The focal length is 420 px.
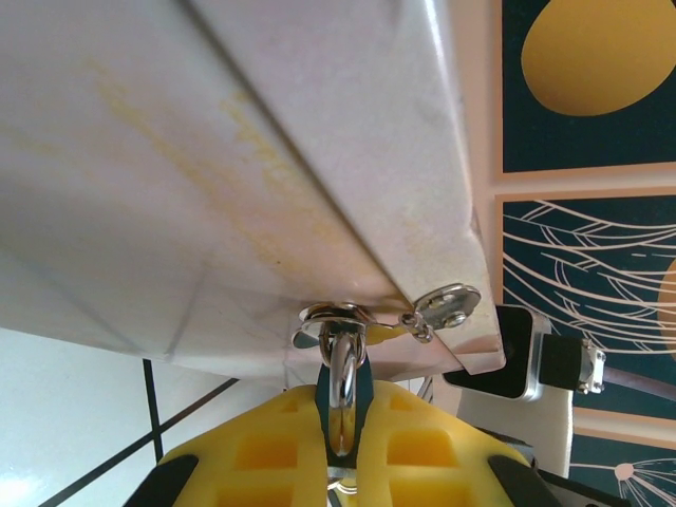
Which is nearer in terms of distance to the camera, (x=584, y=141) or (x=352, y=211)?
(x=352, y=211)

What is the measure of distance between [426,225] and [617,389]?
681 millimetres

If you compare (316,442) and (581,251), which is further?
(581,251)

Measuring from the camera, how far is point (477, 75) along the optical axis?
1.969 ft

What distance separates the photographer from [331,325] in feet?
0.265

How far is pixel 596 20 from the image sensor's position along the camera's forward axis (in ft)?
1.760

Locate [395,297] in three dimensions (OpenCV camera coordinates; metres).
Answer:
(0.012, 0.008, 0.081)

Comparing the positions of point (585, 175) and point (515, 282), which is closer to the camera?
point (585, 175)

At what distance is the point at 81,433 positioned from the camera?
0.473ft

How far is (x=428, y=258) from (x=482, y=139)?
23.73 inches

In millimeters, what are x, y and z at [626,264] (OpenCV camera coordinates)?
(395, 12, 562)

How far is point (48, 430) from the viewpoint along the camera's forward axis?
5.26 inches

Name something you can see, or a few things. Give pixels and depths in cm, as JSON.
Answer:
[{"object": "small metal clasp", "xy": [332, 314], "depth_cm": 8.2}, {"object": "padlock", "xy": [341, 380], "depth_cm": 7.3}]

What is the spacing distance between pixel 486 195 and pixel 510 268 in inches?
4.50

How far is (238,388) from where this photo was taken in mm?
224

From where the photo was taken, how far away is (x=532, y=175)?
1.943 ft

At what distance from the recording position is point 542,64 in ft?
1.861

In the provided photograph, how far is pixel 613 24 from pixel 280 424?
2.193 feet
